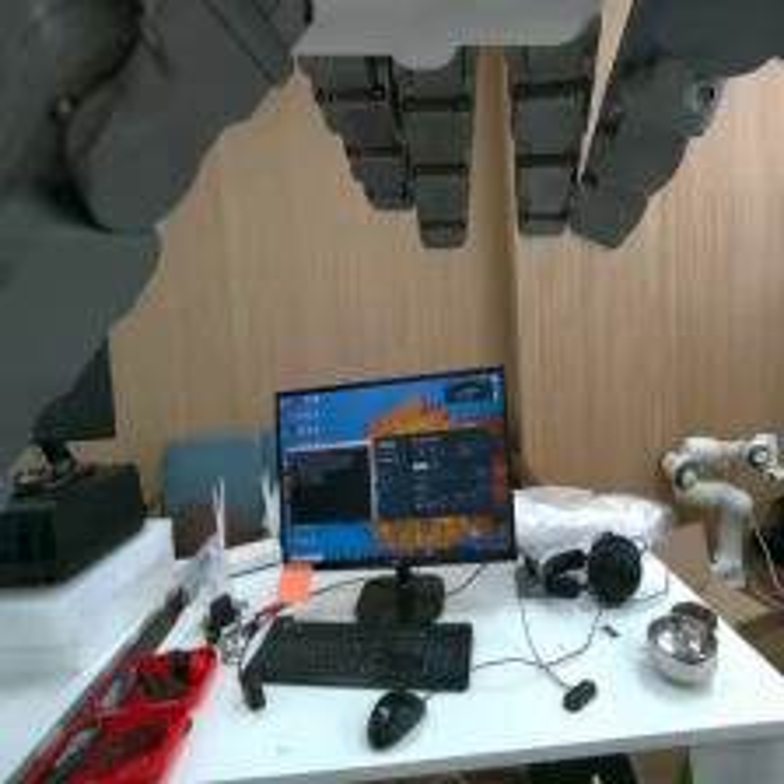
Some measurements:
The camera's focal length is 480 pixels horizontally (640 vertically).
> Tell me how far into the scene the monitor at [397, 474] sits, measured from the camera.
Somewhere near 110.3cm.
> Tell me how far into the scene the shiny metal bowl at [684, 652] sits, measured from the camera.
Somewhere near 79.6cm.
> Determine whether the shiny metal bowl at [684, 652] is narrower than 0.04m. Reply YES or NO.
NO
